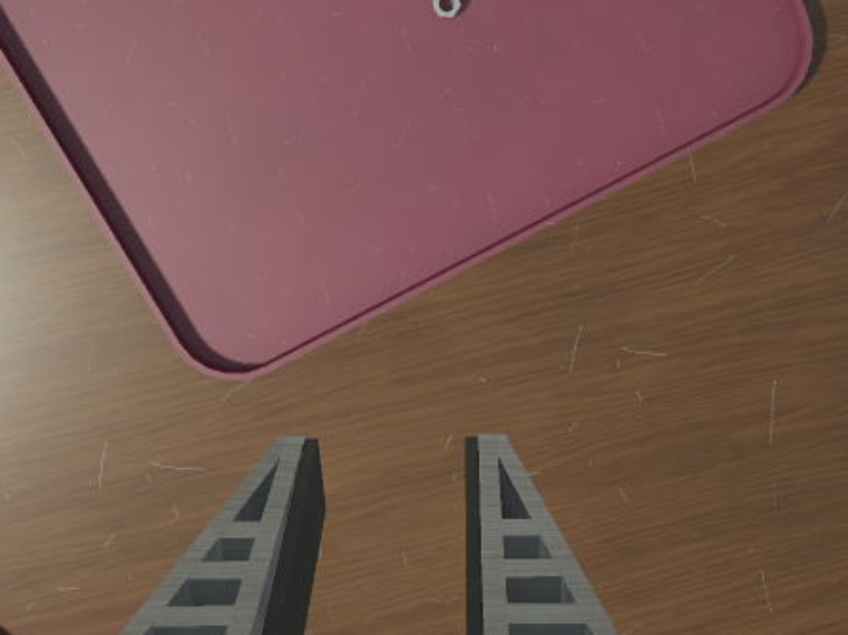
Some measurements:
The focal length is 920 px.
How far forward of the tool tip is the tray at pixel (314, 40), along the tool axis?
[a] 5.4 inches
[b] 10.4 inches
b
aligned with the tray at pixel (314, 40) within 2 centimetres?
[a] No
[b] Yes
a
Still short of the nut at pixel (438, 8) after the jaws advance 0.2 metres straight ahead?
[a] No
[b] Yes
b
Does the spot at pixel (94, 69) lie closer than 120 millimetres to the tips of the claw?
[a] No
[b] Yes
a
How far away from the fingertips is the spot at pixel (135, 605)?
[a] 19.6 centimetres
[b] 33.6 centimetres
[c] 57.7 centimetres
b
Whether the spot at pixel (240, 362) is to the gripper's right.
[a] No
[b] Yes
a
